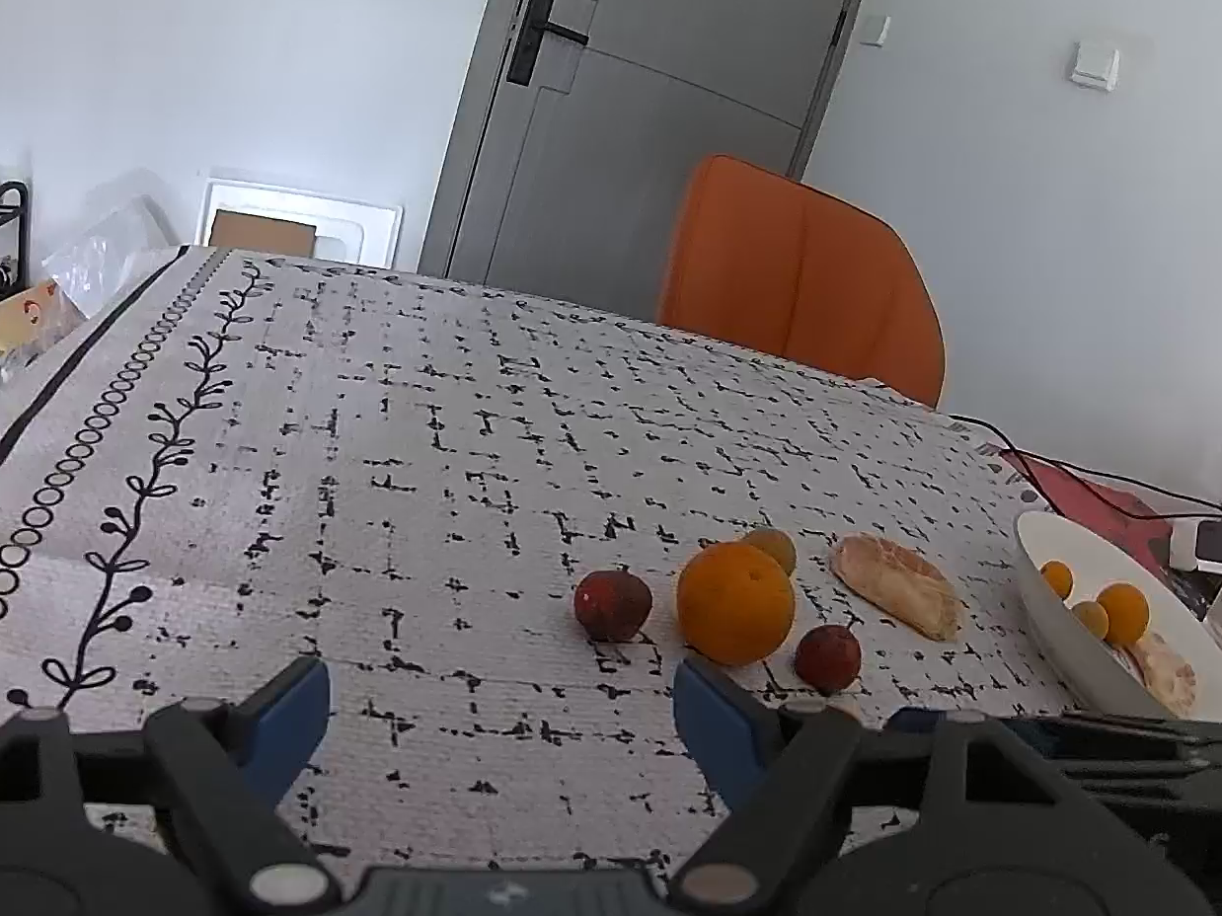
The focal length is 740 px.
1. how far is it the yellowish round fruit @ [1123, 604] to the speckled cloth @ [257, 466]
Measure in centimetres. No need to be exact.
47 cm
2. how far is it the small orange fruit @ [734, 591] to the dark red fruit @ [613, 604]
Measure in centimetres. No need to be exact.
4 cm
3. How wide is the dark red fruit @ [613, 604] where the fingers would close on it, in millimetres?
25 mm
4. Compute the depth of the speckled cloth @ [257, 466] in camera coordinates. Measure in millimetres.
259 mm
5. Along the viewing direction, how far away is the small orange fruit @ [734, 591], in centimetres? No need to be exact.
23 cm
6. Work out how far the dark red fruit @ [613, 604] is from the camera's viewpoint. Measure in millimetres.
226 mm
